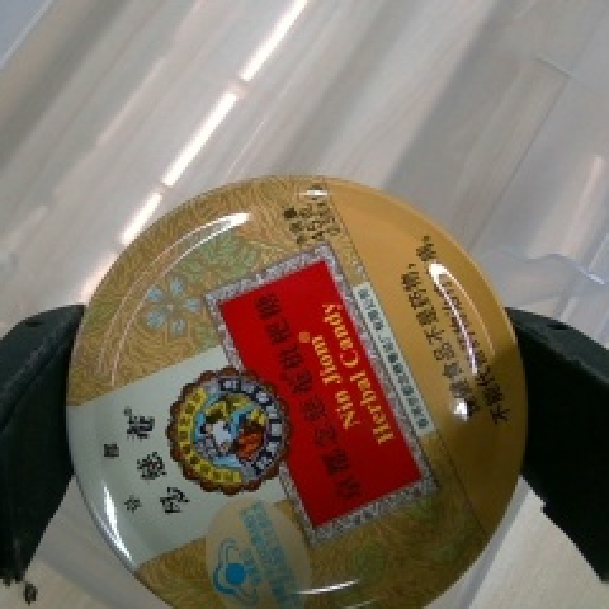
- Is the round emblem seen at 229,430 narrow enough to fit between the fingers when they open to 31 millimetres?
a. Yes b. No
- a
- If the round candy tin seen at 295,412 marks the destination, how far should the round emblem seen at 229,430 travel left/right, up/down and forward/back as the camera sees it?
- 9 millimetres right, then 2 millimetres up, then 0 millimetres forward
